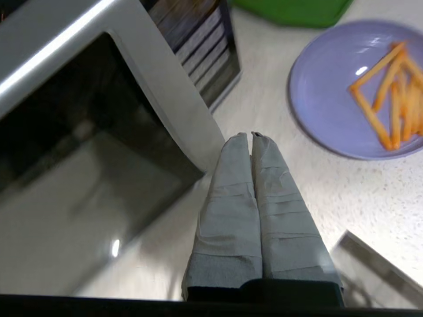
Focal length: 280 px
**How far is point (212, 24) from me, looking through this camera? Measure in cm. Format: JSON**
{"estimate_cm": 26.8}

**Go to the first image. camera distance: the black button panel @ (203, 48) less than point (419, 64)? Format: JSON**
{"estimate": true}

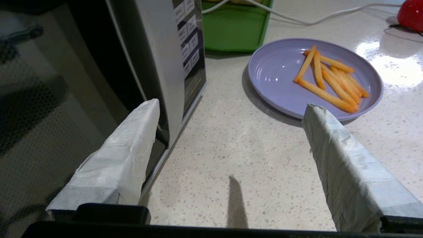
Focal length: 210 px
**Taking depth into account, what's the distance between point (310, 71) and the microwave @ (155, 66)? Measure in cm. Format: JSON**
{"estimate_cm": 30.3}

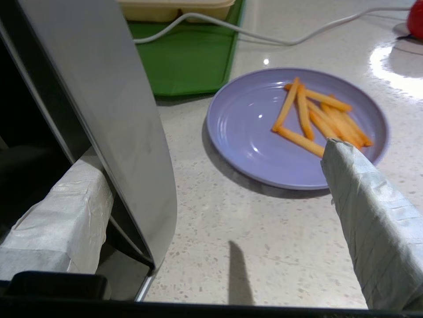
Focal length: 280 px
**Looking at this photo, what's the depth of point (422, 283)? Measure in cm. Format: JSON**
{"estimate_cm": 6.9}

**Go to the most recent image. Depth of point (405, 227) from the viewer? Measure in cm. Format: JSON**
{"estimate_cm": 8.1}

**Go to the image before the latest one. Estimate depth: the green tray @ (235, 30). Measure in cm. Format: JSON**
{"estimate_cm": 46.0}

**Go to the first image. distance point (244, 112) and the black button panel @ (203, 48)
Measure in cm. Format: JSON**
{"estimate_cm": 14.7}

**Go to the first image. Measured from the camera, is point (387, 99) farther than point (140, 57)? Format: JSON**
{"estimate": true}

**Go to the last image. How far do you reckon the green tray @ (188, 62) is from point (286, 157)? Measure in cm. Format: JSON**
{"estimate_cm": 23.8}

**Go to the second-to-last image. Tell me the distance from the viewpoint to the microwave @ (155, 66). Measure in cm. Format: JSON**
{"estimate_cm": 13.8}

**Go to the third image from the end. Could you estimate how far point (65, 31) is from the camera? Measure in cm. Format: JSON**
{"estimate_cm": 11.0}

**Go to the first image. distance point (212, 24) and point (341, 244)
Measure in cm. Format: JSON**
{"estimate_cm": 28.2}

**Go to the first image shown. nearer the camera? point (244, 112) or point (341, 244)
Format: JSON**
{"estimate": "point (341, 244)"}

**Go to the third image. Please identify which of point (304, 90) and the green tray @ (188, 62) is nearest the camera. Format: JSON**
{"estimate": "point (304, 90)"}

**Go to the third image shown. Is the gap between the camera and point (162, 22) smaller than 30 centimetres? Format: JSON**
{"estimate": false}

